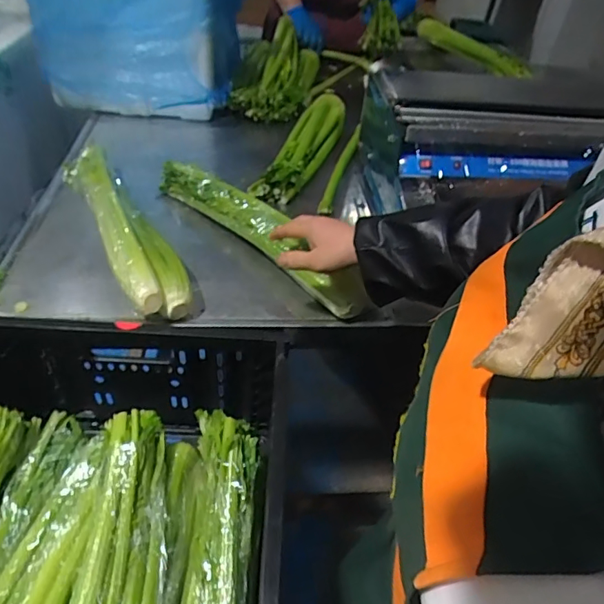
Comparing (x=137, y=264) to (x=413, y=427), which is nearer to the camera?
(x=413, y=427)

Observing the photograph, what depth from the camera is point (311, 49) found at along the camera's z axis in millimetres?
1391

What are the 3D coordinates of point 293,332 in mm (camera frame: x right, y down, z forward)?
(-12, 41, 643)

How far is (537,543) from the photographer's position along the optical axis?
0.18 meters

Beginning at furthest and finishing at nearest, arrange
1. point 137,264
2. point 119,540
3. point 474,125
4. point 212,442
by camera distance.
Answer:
1. point 474,125
2. point 137,264
3. point 212,442
4. point 119,540

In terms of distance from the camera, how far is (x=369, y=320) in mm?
654

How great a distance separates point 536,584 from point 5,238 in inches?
50.20

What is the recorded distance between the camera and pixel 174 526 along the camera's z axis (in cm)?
51.8

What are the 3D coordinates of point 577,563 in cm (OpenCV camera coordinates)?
(9.7, 9.2, 17.0)

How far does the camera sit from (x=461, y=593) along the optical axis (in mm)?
206

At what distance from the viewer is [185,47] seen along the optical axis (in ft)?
3.16

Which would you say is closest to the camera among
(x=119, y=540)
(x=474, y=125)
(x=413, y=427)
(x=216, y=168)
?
(x=413, y=427)

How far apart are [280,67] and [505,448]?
114.8 cm

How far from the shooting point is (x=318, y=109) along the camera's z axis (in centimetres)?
106.1

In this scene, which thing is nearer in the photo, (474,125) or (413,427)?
(413,427)

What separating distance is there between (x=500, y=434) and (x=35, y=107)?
1204 mm

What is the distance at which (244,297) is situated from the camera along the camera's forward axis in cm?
66.5

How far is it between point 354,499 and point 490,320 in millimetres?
947

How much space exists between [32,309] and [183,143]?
1.767 feet

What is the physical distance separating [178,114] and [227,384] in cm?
66.5

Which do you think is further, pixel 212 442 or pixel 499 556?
pixel 212 442

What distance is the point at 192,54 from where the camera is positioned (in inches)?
39.66

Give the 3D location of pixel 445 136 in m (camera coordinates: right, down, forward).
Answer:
(0.220, -0.253, 0.736)
